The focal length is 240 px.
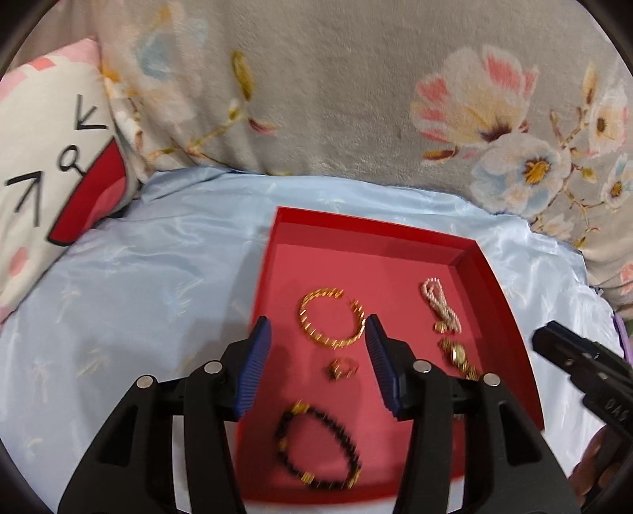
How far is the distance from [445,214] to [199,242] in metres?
0.345

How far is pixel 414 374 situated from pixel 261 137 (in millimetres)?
330

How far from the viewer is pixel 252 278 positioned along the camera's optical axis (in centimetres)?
22.9

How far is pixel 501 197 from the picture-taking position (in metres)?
0.337

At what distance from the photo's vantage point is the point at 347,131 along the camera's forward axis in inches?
11.66

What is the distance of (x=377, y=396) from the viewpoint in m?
0.165

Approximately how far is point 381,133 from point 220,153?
0.778 feet

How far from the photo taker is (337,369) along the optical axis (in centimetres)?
17.6

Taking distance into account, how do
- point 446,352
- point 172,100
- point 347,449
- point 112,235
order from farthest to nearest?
point 172,100, point 112,235, point 446,352, point 347,449

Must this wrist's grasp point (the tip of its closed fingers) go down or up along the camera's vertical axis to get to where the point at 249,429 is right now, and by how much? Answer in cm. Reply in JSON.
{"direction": "down", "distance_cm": 8.6}

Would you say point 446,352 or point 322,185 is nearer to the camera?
point 446,352

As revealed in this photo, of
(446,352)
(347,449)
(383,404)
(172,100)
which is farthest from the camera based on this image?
(172,100)

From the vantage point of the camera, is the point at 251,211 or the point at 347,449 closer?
the point at 347,449

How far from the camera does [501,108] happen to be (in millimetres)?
213

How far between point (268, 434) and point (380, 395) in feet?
0.299

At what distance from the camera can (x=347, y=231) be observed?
0.831 ft

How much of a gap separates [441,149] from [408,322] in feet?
0.819

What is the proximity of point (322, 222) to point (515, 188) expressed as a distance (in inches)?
14.36

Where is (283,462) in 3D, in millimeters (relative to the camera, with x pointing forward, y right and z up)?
(119, -22, -138)

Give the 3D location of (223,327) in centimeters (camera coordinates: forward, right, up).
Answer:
(18.9, -7.9, -6.0)

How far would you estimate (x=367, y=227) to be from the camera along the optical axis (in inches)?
9.83

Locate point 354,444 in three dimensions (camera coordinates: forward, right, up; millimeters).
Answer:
(136, 27, -136)

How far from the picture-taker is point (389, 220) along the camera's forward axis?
309 mm

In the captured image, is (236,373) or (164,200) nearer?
(236,373)

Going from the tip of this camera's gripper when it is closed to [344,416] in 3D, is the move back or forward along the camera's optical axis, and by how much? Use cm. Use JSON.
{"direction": "forward", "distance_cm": 2.1}

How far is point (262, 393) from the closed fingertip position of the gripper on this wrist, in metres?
0.080

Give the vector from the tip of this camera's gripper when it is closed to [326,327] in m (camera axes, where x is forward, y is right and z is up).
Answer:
(0.073, 0.009, -0.026)
